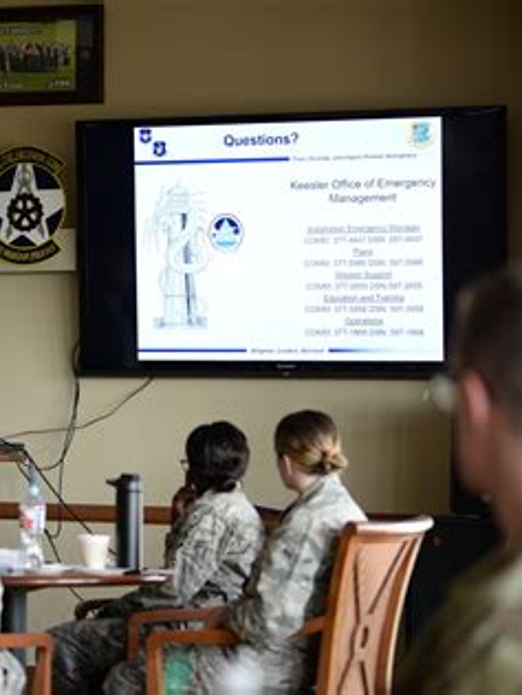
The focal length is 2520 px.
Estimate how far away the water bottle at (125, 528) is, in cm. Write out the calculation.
Edge pixels: (122, 473), (133, 571)
True span ≈ 28.8 cm
Span in pixels = √((133 - 122)² + (571 - 473)²) = 99 px
Distance from the camera = focal length · true span / span in pixels = 2520 · 28.8 / 99 = 733.1 cm
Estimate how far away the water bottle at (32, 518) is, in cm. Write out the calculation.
Edge pixels: (32, 467), (32, 568)
True span ≈ 29.4 cm
Span in pixels = 568 - 467 = 101 px
Distance from the camera = focal length · true span / span in pixels = 2520 · 29.4 / 101 = 733.5 cm
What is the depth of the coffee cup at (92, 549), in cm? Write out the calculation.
Edge pixels: (94, 533), (95, 570)
True span ≈ 10.3 cm
Span in pixels = √((95 - 94)² + (570 - 533)²) = 37 px
Distance from the camera = focal length · true span / span in pixels = 2520 · 10.3 / 37 = 701.5 cm
